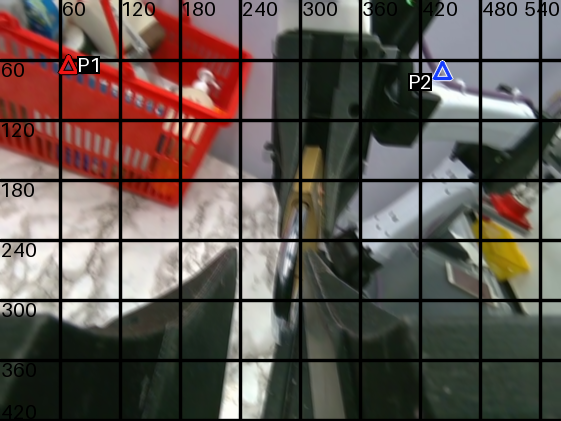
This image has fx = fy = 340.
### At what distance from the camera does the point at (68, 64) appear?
From the lens, the point at (68, 64) is about 45.2 centimetres away.

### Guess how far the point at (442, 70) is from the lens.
From where the picture was taken, the point at (442, 70) is about 67.6 centimetres away.

